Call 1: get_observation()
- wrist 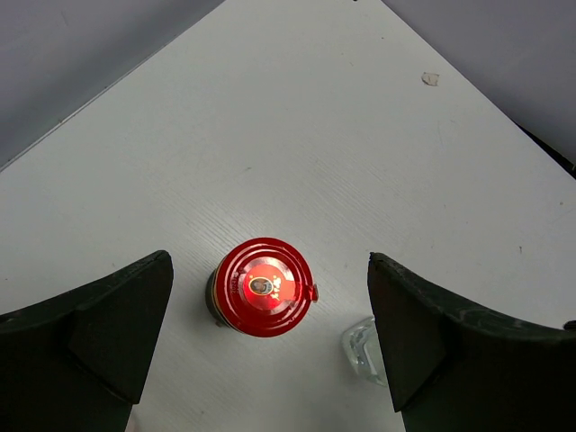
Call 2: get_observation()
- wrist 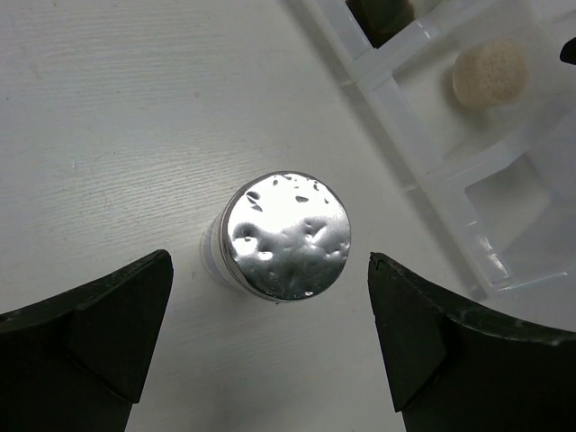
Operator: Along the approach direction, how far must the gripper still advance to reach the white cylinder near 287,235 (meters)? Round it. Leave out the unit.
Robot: 0.01
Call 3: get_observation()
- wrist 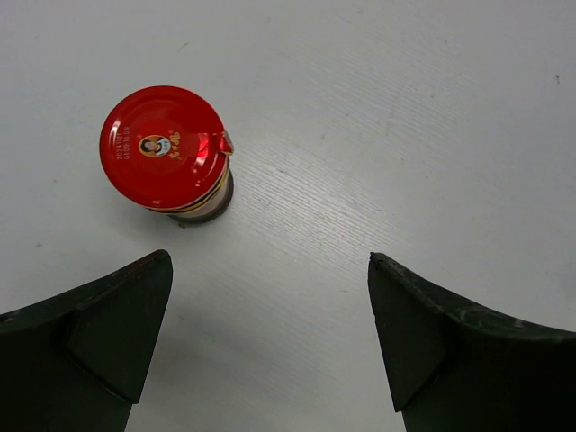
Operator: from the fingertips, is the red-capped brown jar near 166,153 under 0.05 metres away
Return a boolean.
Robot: false
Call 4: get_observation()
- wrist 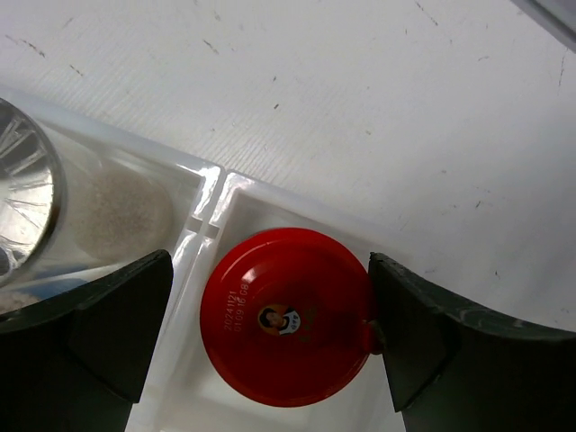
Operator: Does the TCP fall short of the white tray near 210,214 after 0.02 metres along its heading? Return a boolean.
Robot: true
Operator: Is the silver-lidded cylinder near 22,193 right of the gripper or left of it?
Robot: left
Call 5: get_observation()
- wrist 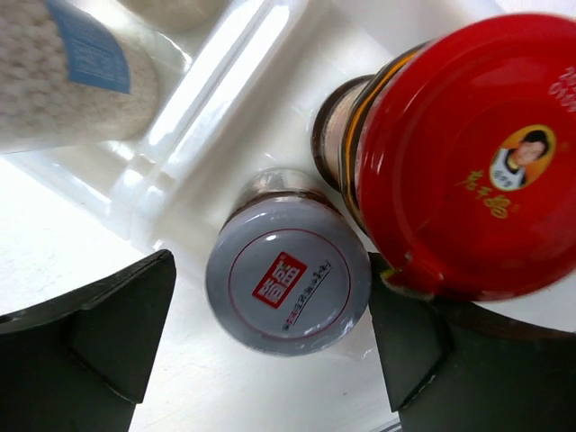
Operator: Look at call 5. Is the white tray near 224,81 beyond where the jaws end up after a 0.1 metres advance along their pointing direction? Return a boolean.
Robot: false
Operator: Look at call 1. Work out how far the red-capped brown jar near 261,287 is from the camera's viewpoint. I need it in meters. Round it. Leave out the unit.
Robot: 0.23
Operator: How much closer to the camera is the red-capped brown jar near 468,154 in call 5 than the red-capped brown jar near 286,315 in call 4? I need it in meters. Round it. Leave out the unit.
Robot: 0.05
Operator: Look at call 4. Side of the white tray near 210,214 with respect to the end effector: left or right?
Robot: left
